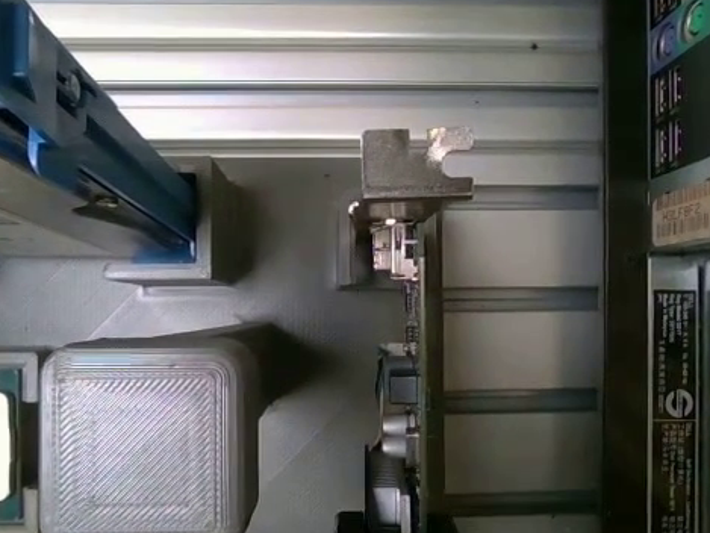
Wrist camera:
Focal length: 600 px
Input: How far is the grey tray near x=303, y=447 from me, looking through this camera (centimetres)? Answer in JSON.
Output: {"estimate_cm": 21.6}
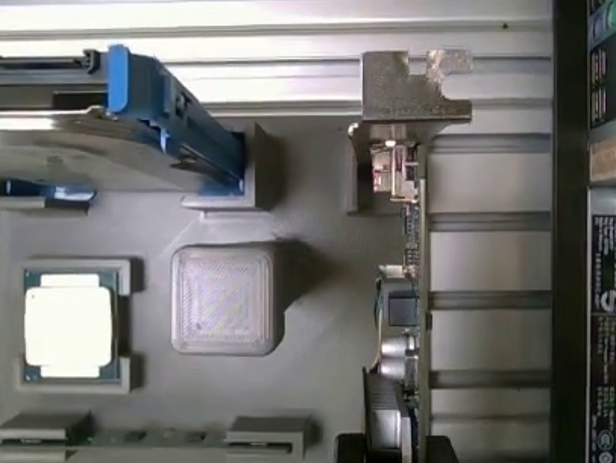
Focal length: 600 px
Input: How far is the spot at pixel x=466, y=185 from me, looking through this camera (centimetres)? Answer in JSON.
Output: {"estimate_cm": 29.5}
